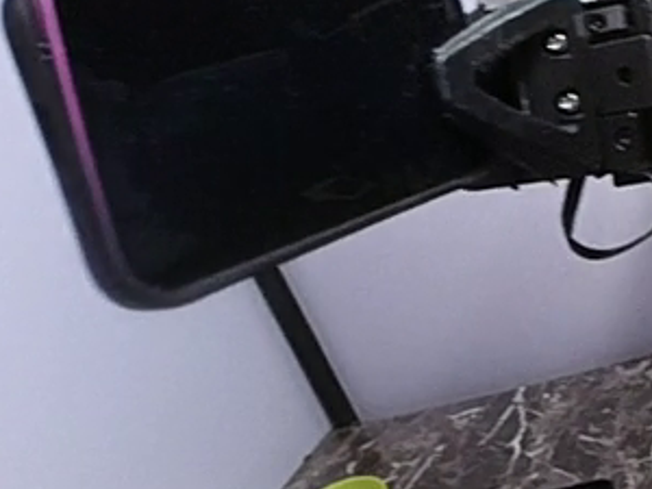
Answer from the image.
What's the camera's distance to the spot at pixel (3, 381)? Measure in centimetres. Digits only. 70.2
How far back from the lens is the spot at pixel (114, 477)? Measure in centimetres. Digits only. 76.8
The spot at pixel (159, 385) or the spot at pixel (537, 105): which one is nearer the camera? spot at pixel (537, 105)
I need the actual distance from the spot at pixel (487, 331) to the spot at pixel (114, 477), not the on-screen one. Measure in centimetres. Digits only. 50.0
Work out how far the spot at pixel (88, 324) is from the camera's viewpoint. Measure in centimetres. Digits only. 81.3
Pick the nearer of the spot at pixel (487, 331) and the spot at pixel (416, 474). spot at pixel (416, 474)
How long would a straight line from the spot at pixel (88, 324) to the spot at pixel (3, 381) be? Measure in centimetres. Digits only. 13.4
